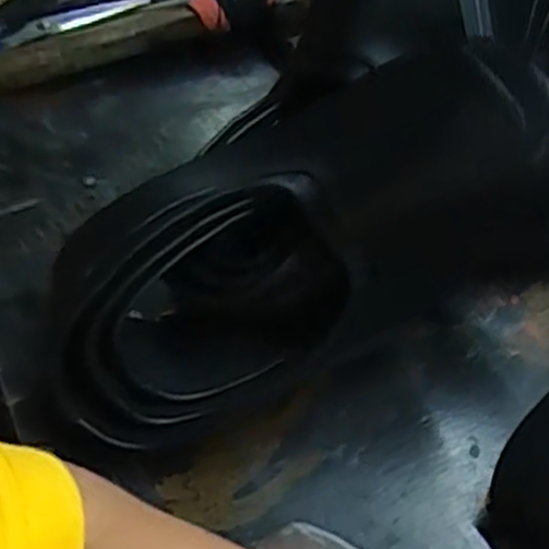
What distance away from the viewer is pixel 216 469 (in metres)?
0.398

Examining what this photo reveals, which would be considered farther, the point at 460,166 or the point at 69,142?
the point at 69,142

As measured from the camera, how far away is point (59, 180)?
21.25 inches

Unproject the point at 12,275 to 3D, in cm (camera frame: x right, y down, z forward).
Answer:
(-14.1, 0.1, 47.2)

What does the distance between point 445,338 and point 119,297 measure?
17.7 cm

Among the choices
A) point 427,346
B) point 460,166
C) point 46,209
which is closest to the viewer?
point 460,166

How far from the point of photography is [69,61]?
22.99 inches

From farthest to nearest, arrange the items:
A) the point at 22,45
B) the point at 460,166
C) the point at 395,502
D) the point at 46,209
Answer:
1. the point at 22,45
2. the point at 46,209
3. the point at 395,502
4. the point at 460,166

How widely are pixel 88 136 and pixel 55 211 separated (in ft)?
0.230

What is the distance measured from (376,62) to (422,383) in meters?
0.165

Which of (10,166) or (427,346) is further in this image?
(10,166)

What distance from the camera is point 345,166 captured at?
1.258 ft

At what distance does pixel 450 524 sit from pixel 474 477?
0.027 m

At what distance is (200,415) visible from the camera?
1.313 ft

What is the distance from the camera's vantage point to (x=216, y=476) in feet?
1.299

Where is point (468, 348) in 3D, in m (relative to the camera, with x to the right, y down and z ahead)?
(0.105, 0.040, 0.438)

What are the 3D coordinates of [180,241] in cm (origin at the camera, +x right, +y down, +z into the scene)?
(-4.1, -1.5, 37.7)

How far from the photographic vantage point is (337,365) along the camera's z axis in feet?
1.376

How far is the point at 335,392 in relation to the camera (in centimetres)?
41.9

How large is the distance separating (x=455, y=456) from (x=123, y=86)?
0.342 m

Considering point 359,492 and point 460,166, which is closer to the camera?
point 460,166

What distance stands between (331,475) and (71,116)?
0.311 m

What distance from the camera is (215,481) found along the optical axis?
1.293 feet
